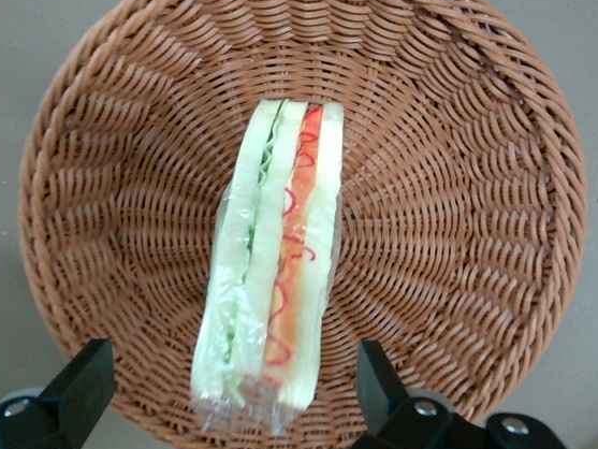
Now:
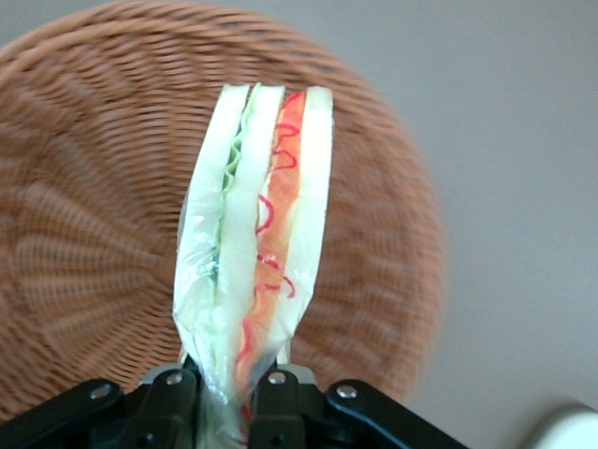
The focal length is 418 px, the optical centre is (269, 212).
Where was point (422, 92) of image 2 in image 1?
[569, 67]
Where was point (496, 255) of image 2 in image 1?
out of view
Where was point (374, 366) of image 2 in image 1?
[481, 354]
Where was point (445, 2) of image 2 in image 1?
out of view
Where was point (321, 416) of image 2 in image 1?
on the gripper
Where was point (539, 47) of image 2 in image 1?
out of view
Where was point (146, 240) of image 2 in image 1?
hidden
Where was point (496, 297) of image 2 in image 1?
out of view
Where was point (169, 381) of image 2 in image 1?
on the gripper
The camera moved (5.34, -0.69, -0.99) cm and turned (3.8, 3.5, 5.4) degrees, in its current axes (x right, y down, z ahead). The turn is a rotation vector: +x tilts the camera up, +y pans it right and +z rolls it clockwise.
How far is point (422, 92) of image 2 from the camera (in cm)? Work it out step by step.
In image 1: (569, 67)
Lens distortion: small
Without the rotation = (569, 67) rotated by (-3.8, -3.5, -5.4) degrees = (513, 78)
Disparity in x = 513 - 422 = 91 px
Pixels from centre = 513 - 269 = 244 px
Depth = (focal length * move right - pixels from centre * move ahead) / disparity = (418 * 5.34 - 244 * (-0.99)) / 91 = (2232.12 - (-241.56)) / 91 = 2473.68 / 91 = 27.2 cm
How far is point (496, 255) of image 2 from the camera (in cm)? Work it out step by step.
In image 1: out of view, so can't triangulate
Depth ≈ 29.2 cm
